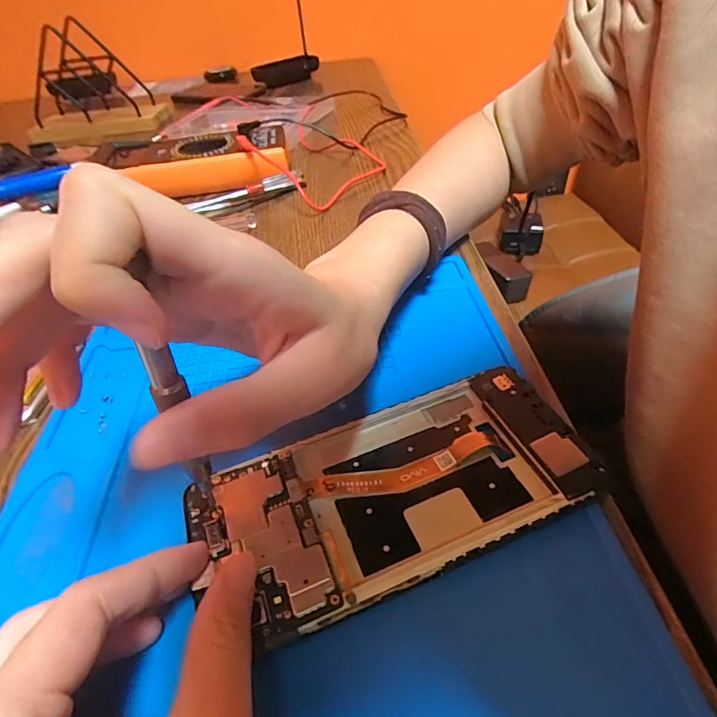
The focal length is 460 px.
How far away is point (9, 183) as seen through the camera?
1.485 ft

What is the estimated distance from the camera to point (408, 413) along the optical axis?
0.660 ft

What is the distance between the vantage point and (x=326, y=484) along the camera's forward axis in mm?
178

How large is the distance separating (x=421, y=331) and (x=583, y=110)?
0.529 ft

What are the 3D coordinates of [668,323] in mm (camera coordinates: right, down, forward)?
(173, -19, 255)

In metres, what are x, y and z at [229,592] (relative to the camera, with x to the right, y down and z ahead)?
(-0.038, 0.070, 0.137)

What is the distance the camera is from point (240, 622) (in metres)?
0.129

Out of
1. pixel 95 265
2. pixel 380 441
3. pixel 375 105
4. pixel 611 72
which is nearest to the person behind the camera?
pixel 95 265

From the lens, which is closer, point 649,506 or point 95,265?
point 95,265

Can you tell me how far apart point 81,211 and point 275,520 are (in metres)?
0.118

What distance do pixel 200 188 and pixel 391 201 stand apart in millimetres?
243

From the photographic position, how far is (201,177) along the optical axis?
0.410m

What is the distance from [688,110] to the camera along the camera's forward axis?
21.3 cm

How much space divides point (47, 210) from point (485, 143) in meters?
0.378

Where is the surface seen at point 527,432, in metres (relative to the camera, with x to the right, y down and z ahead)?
(0.067, 0.029, 0.183)

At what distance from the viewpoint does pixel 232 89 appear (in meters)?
0.723

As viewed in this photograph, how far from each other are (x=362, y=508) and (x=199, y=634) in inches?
2.66

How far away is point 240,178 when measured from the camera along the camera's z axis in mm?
414

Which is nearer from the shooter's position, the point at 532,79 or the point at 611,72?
the point at 611,72

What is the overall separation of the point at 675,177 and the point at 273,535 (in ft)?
0.814

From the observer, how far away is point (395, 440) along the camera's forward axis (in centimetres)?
19.2

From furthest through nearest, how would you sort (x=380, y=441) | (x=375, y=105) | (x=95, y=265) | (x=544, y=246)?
1. (x=544, y=246)
2. (x=375, y=105)
3. (x=380, y=441)
4. (x=95, y=265)

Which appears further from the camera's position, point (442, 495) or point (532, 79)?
point (532, 79)
